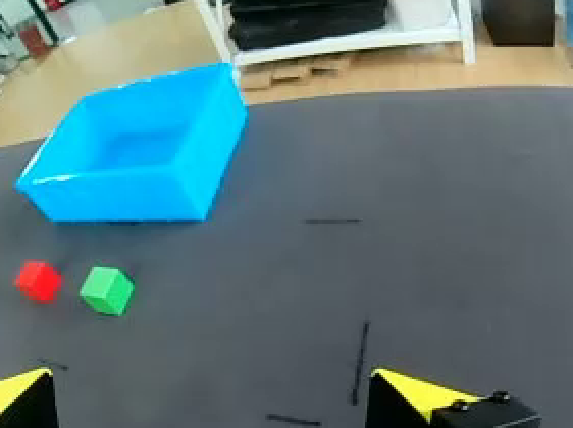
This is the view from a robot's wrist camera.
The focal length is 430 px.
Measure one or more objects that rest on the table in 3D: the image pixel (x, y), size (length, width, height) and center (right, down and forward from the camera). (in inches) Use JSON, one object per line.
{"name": "green cube", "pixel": [109, 292], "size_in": [1.4, 1.3, 1.1], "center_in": [-6.0, 2.8, 13.7]}

